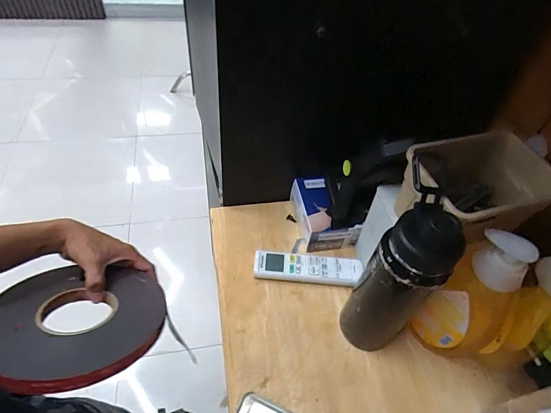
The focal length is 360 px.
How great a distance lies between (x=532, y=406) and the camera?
0.389m

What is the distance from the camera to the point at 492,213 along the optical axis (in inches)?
14.37

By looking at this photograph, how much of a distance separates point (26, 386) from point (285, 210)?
449 mm

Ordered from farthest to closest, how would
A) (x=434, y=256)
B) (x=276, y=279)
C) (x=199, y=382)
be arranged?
(x=199, y=382)
(x=276, y=279)
(x=434, y=256)

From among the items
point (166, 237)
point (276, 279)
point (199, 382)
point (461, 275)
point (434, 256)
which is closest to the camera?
point (434, 256)

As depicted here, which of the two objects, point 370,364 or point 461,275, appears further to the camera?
point 370,364

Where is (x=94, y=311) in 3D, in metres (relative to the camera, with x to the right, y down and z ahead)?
(-0.228, 0.133, 0.448)

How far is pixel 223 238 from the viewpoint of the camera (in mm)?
621

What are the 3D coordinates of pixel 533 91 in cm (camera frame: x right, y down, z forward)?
(38.8, -17.3, 53.5)

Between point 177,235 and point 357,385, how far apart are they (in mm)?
1290

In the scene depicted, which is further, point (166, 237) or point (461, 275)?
point (166, 237)

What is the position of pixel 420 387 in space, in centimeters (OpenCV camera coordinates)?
(20.2, 25.2, 49.4)

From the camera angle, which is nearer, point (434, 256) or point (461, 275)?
point (434, 256)

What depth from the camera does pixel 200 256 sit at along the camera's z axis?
5.286 feet

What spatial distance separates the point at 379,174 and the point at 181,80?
6.173 ft

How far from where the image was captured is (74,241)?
442 mm

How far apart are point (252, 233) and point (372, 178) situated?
0.230 meters

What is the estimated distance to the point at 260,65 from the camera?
50.0 centimetres

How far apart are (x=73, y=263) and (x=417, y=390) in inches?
19.91

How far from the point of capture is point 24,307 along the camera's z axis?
405 mm

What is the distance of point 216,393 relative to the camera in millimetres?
1184

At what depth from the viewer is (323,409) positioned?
46.8 cm

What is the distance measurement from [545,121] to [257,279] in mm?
492
